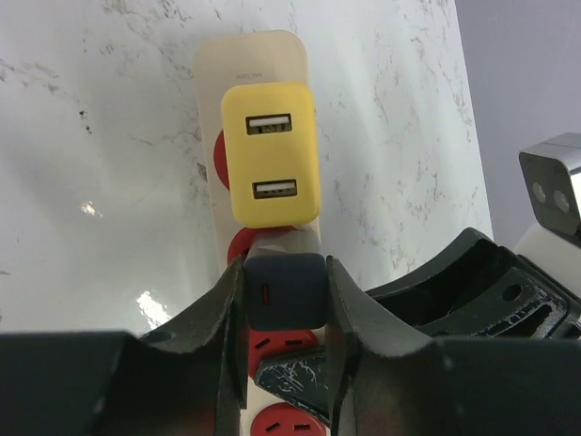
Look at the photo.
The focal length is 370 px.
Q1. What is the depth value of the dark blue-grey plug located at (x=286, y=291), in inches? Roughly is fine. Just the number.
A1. 5

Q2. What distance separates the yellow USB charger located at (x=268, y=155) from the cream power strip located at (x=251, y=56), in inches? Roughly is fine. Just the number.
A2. 2

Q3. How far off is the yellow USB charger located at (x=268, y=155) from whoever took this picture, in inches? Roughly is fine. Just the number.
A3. 4

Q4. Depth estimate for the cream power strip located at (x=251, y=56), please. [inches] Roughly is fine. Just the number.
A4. 6

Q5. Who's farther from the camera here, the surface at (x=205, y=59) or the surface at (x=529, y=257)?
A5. surface at (x=529, y=257)

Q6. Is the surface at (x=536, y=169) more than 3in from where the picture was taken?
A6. yes

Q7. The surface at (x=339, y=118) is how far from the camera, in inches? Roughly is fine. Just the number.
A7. 9

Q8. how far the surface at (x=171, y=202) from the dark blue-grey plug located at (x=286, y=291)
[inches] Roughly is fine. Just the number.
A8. 3

